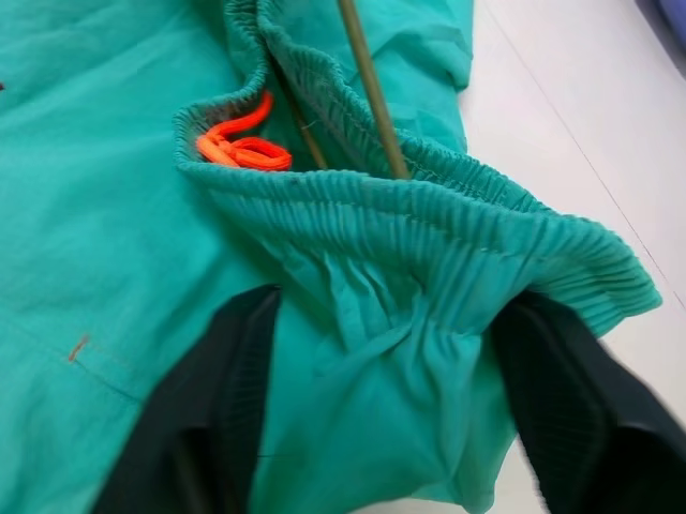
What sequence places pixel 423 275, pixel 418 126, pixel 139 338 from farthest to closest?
pixel 418 126 > pixel 139 338 > pixel 423 275

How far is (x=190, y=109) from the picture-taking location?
138mm

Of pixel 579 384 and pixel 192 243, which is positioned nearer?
pixel 579 384

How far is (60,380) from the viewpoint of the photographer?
0.363 feet

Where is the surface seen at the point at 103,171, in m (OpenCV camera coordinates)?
(-0.077, -0.027, 0.137)

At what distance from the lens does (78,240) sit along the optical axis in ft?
0.406

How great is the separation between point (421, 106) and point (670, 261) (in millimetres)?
243

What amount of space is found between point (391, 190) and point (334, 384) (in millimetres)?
46

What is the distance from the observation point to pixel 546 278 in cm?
8.0

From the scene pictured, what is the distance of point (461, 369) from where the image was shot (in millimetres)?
81

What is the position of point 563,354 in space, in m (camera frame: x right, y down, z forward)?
(0.037, 0.016, 0.069)

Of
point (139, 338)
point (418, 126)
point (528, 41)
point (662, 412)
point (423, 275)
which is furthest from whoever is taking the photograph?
point (528, 41)

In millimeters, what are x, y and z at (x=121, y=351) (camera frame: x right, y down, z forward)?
(-61, 27, 117)

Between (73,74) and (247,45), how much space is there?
0.062 m

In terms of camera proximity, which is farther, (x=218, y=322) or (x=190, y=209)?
(x=190, y=209)

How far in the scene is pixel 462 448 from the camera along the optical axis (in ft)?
0.285

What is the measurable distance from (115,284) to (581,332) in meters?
0.119

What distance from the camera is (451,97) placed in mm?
243

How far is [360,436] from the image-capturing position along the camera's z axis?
93 mm

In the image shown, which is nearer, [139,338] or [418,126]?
[139,338]

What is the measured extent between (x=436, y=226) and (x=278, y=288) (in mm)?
36

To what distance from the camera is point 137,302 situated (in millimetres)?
122

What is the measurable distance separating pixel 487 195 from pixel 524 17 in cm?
30.9
